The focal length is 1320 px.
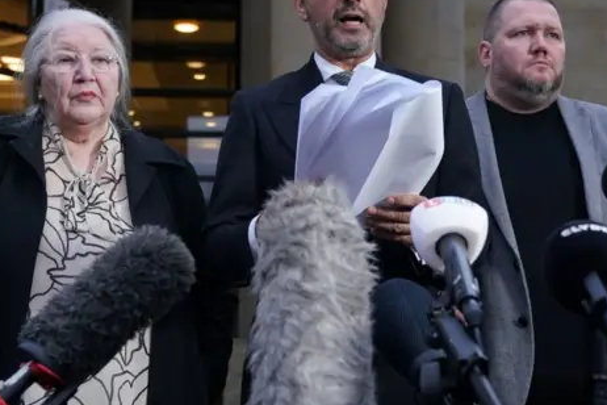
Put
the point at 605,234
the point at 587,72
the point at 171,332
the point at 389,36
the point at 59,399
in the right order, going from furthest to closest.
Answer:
the point at 587,72, the point at 389,36, the point at 171,332, the point at 59,399, the point at 605,234

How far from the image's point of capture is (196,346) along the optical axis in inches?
169

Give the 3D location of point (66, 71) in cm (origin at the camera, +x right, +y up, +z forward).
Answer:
(-76, 42, 424)

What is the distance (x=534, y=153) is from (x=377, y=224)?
136 cm

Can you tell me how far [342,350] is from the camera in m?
3.07

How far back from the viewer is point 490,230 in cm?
431

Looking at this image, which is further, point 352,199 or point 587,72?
point 587,72

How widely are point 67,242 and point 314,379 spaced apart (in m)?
1.36

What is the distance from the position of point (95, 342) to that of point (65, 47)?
1.33m

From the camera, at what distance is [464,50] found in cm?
1606

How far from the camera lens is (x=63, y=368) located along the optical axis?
3.17 m

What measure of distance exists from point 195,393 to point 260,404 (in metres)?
1.14

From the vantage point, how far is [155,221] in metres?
4.24

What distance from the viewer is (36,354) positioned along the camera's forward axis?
3130 millimetres

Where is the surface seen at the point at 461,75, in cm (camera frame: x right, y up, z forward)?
(173, 139, 1442)

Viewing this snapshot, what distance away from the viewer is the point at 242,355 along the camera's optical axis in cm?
777

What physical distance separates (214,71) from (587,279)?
16686mm

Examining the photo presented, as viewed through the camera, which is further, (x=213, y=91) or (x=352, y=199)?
(x=213, y=91)

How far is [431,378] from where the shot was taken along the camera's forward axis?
2682 mm

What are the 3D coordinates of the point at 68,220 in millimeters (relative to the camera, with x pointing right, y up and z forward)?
(-735, -56, 4143)

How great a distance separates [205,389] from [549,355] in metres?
1.15

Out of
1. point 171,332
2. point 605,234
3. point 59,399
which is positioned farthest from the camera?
point 171,332

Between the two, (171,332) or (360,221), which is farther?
(171,332)
